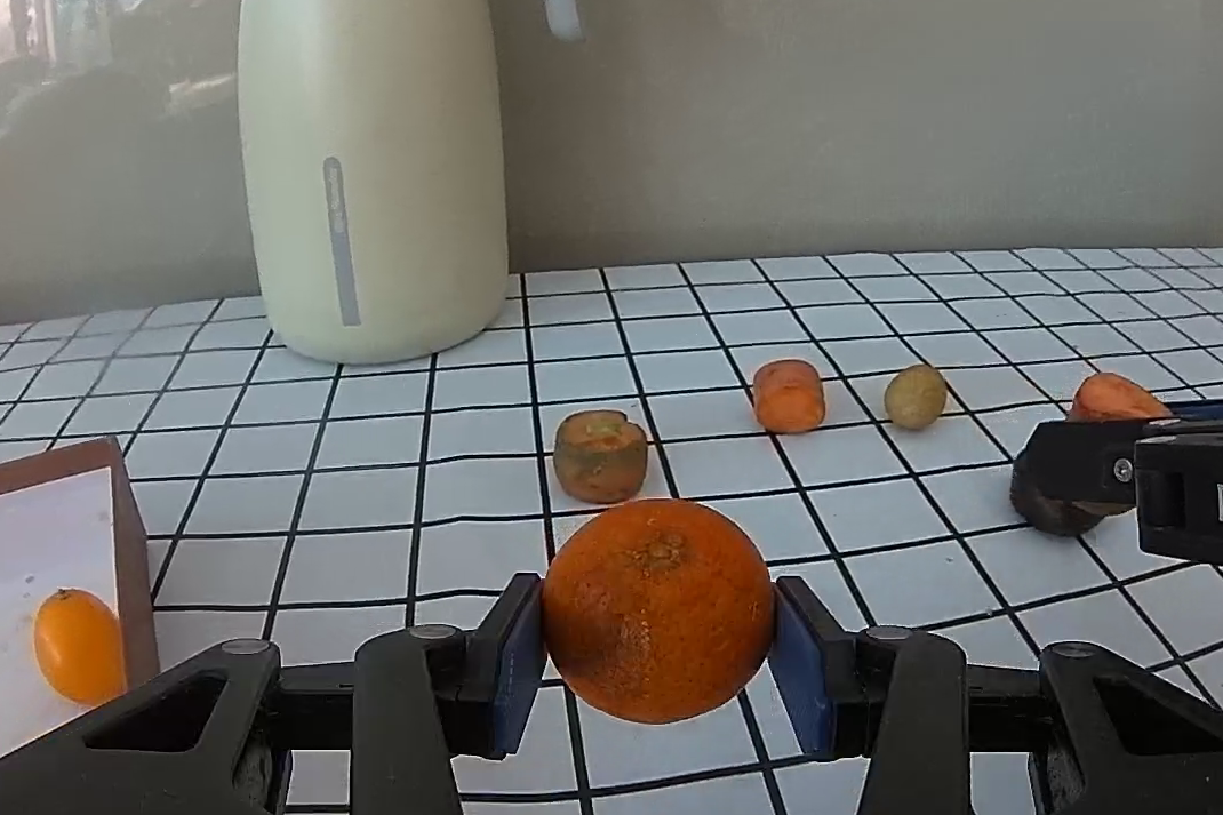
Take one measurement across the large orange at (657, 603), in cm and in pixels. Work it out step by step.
Actual size ~ 3.8 cm
Opposite edges: (657, 500), (657, 722)
Size in pixels = 722 - 500 = 222 px
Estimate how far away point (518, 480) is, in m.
0.322
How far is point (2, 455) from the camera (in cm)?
31.9
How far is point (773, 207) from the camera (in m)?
0.547
